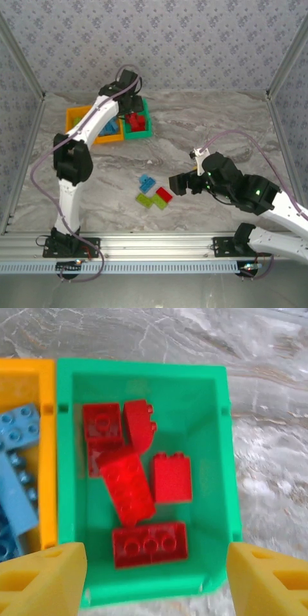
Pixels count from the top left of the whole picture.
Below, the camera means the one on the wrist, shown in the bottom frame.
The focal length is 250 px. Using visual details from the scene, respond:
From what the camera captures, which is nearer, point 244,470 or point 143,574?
point 143,574

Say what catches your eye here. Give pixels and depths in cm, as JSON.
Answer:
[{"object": "green bin", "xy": [213, 469], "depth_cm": 19.0}]

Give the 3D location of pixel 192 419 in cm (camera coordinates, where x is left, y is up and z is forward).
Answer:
(-3.4, 3.8, 22.8)

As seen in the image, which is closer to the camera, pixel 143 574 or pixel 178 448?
pixel 143 574

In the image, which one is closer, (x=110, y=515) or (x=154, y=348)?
(x=110, y=515)

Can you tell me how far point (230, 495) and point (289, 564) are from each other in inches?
4.18

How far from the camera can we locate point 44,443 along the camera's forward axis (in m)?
0.16

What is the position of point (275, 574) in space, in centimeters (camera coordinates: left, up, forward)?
(-3.3, -3.0, 6.7)

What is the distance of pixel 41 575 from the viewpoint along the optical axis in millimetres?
66

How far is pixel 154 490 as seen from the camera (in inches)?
8.46

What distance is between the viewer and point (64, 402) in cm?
16.3

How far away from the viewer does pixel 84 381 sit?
0.585ft

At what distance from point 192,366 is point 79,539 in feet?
0.49

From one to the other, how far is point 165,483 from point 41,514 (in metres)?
0.10

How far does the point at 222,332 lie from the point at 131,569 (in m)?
0.26

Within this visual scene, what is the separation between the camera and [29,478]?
0.666 feet

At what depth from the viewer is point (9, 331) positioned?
24.0 cm

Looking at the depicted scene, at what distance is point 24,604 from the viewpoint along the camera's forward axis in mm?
54
